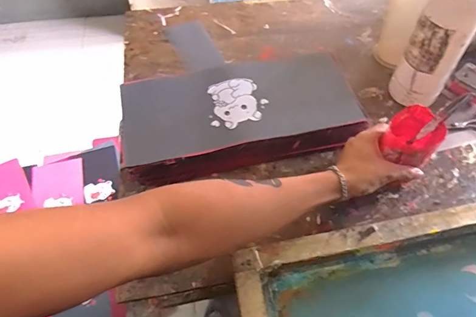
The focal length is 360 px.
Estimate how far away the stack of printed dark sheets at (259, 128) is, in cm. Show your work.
Edges: (121, 140), (355, 96)
Physical size: about 38.4 cm
Size in pixels = sqrt((355 - 121)^2 + (140 - 96)^2) = 238 px
Depth = focal length * physical size / size in pixels = 360 * 38.4 / 238 = 58.1 cm
